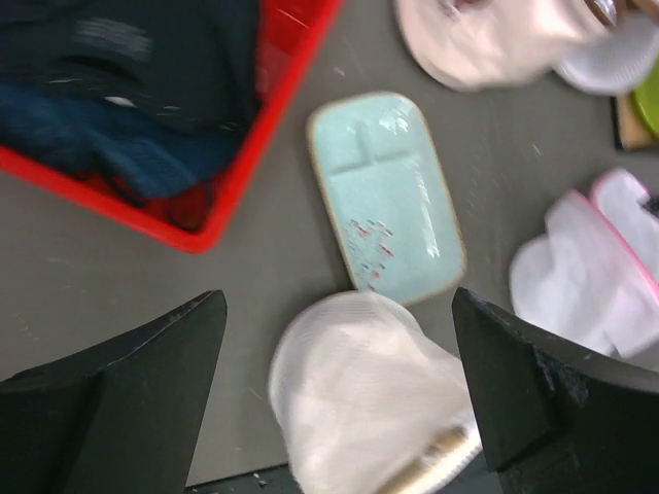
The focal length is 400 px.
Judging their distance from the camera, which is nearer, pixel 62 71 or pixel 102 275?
pixel 62 71

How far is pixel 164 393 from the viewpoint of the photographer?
0.10m

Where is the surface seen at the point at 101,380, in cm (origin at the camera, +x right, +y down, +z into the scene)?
(-4.3, 2.4, 7.3)

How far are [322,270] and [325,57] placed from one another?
232mm

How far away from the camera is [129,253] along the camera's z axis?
1.197ft

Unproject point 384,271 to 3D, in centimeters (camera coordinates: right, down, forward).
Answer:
(5.3, 2.5, 42.9)

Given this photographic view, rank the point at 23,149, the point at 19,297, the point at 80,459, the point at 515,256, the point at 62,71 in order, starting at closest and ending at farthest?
the point at 80,459, the point at 62,71, the point at 23,149, the point at 19,297, the point at 515,256

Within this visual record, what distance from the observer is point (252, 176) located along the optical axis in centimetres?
40.4

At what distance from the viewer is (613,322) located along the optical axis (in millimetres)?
406

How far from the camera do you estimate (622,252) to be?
0.39m

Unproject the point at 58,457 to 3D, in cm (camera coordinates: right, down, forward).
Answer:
(-4.5, 3.4, 6.4)

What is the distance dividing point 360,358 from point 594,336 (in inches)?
10.83

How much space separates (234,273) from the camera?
392 mm

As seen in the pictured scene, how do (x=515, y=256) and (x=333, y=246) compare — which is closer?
(x=333, y=246)

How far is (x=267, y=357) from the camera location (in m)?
0.40

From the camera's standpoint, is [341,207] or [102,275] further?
[341,207]

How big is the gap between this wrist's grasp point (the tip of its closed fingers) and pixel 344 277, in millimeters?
276

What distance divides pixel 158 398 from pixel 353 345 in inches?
9.86

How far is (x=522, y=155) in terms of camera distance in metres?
0.51

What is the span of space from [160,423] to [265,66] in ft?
1.29

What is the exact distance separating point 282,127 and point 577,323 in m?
0.38

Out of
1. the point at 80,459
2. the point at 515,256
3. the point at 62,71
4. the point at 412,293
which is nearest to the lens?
the point at 80,459

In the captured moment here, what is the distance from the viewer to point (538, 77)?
524 millimetres

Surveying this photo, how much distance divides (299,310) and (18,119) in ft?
0.92

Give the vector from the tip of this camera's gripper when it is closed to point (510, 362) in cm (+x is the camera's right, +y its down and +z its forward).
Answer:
(4.2, 0.9, -5.1)

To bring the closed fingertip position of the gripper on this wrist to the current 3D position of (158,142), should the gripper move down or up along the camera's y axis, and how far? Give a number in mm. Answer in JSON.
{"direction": "up", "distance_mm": 102}

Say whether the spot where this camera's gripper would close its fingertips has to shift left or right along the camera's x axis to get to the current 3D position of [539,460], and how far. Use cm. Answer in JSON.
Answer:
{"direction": "right", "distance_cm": 4.3}
